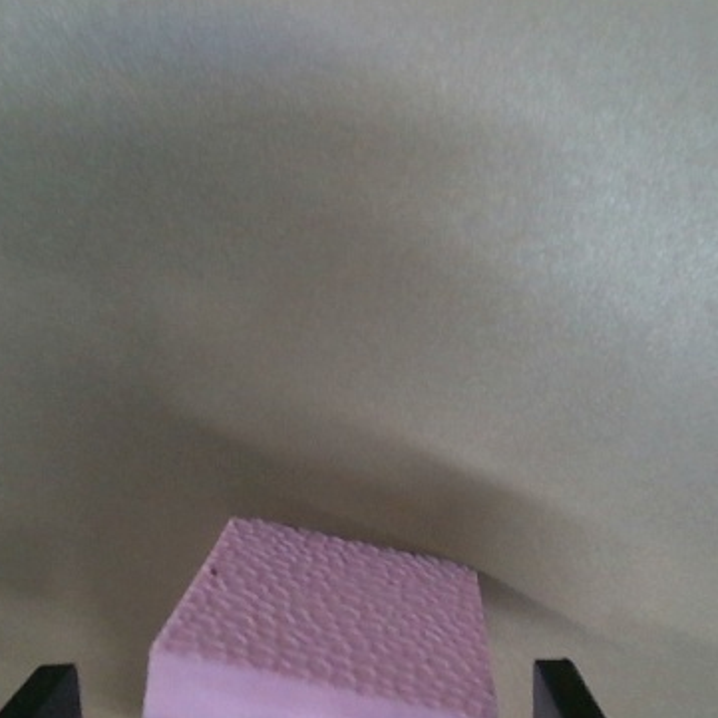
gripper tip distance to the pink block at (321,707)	3.6 centimetres.
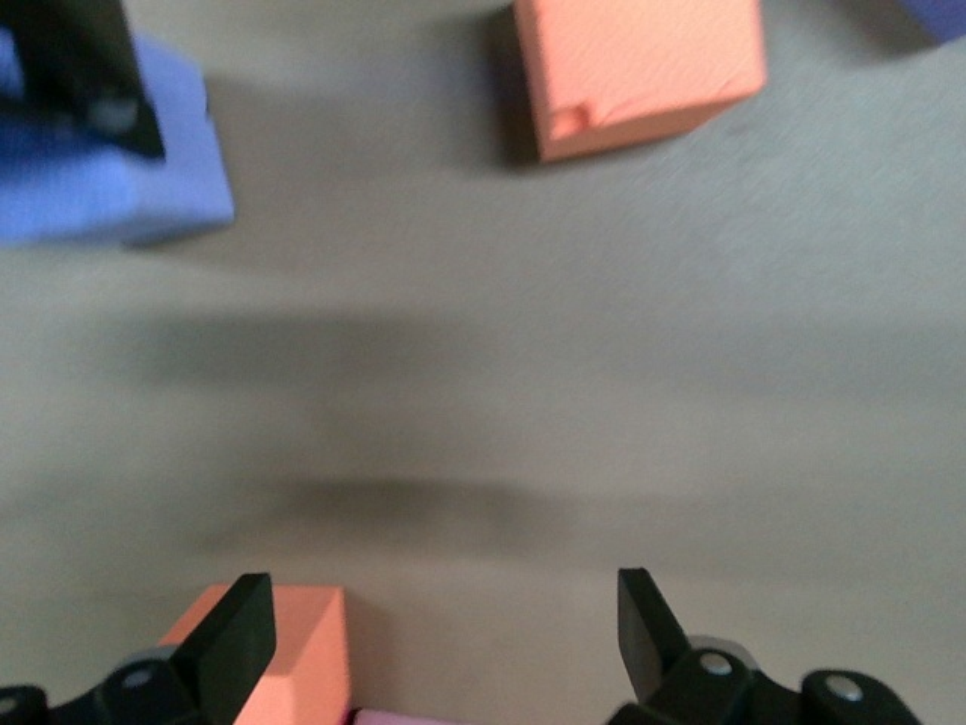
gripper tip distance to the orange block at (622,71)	15.0 centimetres.
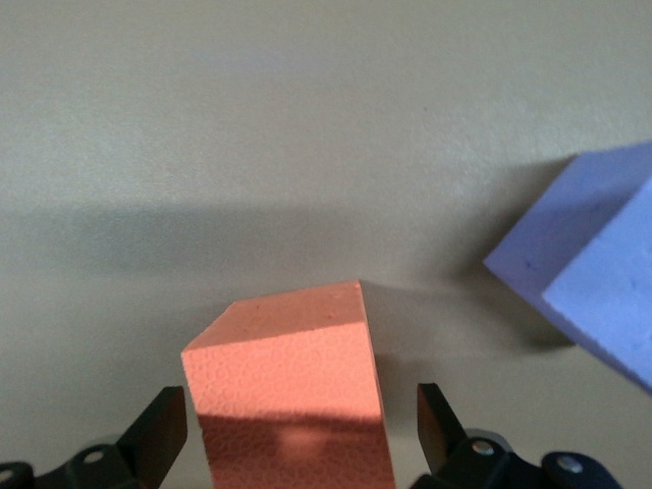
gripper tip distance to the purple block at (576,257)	11.2 centimetres.
